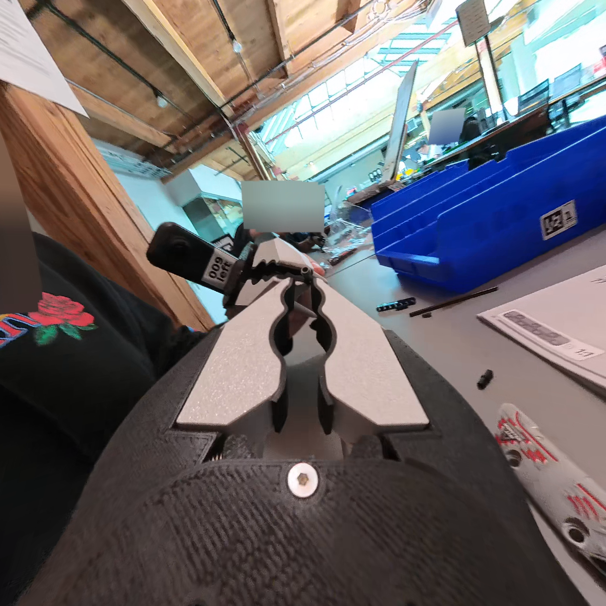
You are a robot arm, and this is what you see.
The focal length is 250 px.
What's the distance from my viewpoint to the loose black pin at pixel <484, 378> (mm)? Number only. 186
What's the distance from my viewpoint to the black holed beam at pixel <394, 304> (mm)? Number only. 357
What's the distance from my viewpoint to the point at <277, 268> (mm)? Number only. 190
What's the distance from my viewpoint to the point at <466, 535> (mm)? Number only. 43
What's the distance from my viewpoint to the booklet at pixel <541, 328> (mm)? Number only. 203
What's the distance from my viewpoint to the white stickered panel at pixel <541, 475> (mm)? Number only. 117
